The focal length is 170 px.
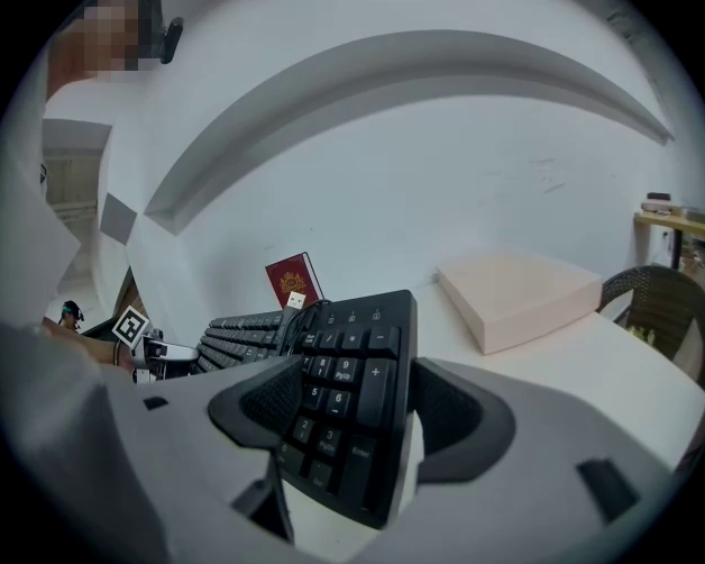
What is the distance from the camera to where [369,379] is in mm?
79

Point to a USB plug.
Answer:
(296, 300)

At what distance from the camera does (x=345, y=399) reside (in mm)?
77

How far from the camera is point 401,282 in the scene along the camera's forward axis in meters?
0.526

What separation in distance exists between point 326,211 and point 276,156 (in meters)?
0.266

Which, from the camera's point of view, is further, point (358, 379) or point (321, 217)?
point (321, 217)

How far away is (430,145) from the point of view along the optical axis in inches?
15.13

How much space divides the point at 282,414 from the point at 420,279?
0.513m

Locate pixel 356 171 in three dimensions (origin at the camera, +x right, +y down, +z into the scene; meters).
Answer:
(0.011, -0.328, 0.448)

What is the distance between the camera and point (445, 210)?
17.27 inches

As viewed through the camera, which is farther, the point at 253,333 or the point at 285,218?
the point at 285,218

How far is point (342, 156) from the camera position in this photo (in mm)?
438

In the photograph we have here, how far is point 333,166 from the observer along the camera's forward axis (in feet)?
1.484

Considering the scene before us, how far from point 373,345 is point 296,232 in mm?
526

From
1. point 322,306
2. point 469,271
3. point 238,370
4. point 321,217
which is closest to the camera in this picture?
point 238,370

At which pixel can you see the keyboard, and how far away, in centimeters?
(341, 410), 7.4 centimeters

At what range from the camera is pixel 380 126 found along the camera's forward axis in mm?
389

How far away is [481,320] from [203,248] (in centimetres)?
97.8

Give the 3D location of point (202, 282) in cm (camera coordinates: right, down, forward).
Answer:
(-74.5, 0.7, 68.4)
